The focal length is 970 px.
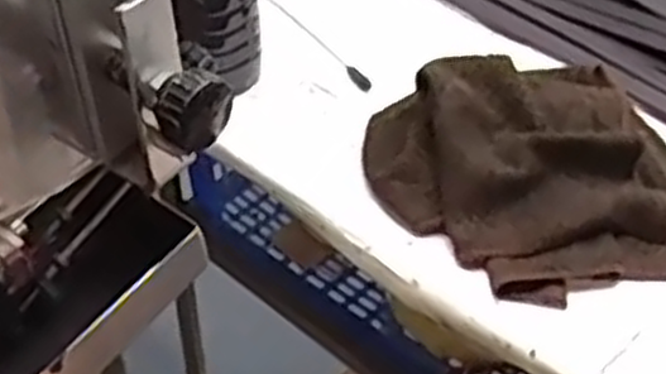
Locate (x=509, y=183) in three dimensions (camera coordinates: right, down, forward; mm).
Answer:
(101, -2, 553)

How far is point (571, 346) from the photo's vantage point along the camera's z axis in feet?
1.631

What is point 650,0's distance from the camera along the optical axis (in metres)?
0.697

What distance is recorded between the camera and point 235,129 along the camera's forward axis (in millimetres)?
632

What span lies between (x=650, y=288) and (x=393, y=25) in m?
0.347

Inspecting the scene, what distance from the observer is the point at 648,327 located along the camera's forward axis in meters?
0.499

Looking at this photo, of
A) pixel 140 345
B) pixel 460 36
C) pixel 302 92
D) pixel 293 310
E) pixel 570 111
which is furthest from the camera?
pixel 140 345

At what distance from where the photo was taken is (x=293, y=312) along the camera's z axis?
945mm

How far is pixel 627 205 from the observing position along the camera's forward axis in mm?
543

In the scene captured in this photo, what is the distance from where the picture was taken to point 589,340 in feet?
1.641

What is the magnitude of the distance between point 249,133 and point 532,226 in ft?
0.642

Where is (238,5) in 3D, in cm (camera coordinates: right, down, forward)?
(-6.1, -11.7, 62.3)

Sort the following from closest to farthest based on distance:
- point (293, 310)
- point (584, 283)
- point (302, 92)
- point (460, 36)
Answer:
point (584, 283) < point (302, 92) < point (460, 36) < point (293, 310)

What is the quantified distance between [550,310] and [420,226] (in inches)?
3.47

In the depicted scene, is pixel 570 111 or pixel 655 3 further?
pixel 655 3

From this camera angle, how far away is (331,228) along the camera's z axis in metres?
0.573

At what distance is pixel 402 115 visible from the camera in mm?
607

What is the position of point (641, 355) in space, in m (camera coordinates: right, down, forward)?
(0.154, 0.084, 0.489)

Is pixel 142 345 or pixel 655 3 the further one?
pixel 142 345

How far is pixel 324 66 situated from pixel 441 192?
0.160 metres

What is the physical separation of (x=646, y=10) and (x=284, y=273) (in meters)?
0.457

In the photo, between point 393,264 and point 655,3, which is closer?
point 393,264

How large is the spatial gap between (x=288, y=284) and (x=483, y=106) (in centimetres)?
43.8
